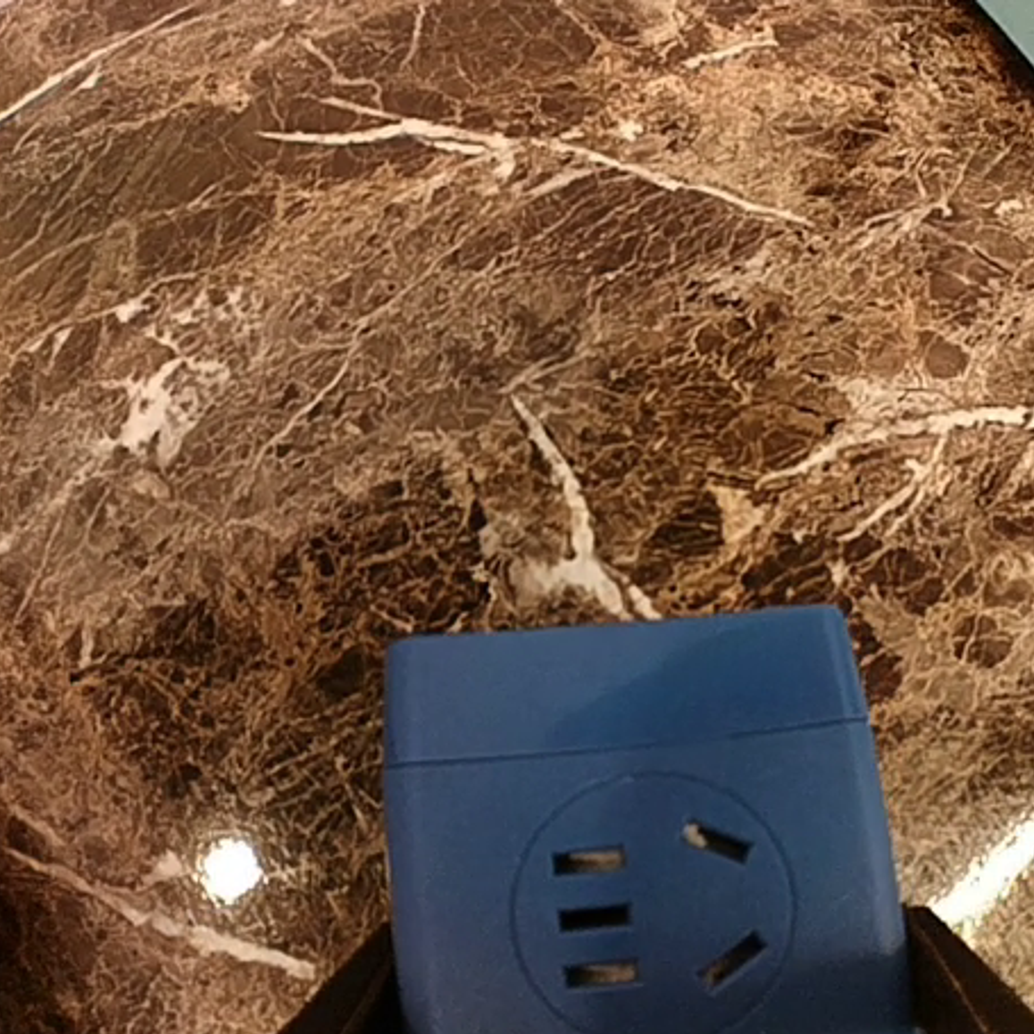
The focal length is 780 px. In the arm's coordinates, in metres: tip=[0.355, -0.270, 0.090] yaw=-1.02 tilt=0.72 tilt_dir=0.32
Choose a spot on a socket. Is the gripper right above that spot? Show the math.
Socket: pixel (639, 853)
Where the gripper would land: (651, 961)
Error right in the picture ~ -0.005 m
Error up in the picture ~ 0.017 m
Picture right, in the arm's axes = (cos(yaw), sin(yaw)) = (cos(-1.02), sin(-1.02)) = (0.523, -0.852)
Picture up, in the arm's axes = (-sin(yaw), cos(yaw)) = (0.852, 0.523)
Move = error right * picture right + error up * picture up = -0.005 * (0.523, -0.852) + 0.017 * (0.852, 0.523) = (0.012, 0.013) m
Target = tip + move = (0.355, -0.270) + (0.012, 0.013) = (0.367, -0.257) m
Distance to move = sqrt(0.012**2 + 0.013**2) = 0.018 m
Lined up (within 0.02 m)? 0.018 < 0.02, so yes
